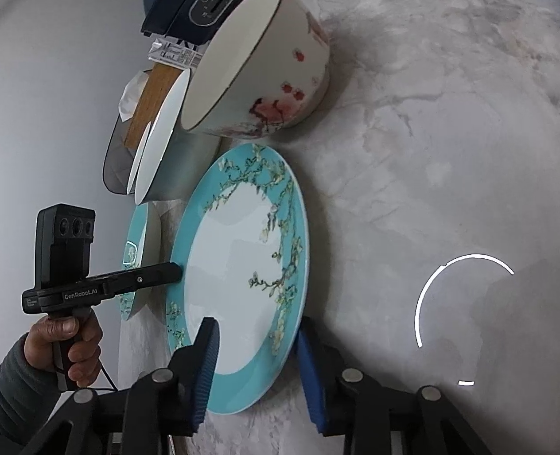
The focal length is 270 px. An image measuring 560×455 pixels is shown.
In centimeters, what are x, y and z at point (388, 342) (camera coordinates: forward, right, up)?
(9.1, 4.2, -4.2)

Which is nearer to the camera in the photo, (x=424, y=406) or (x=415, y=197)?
(x=424, y=406)

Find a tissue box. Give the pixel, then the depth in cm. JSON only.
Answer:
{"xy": [150, 99], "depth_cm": 47.0}

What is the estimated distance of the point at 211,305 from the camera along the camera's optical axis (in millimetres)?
182

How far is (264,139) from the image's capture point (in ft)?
0.65

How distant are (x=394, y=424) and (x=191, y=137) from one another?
0.23 meters

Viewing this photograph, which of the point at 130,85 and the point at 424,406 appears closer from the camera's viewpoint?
the point at 424,406

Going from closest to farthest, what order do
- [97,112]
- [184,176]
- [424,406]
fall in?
[424,406] → [184,176] → [97,112]

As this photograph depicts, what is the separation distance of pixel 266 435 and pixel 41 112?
47.96 inches

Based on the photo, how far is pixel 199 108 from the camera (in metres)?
0.17

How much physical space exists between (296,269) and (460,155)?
0.09m

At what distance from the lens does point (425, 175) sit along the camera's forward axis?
0.317ft

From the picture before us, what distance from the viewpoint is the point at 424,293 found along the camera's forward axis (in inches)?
3.39

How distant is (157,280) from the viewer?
221mm

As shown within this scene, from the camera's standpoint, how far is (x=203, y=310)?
18.8 centimetres

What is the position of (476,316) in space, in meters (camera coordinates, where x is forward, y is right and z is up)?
(0.068, 0.066, -0.027)

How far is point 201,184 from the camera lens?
22.6 centimetres

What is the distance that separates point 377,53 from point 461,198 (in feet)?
0.33
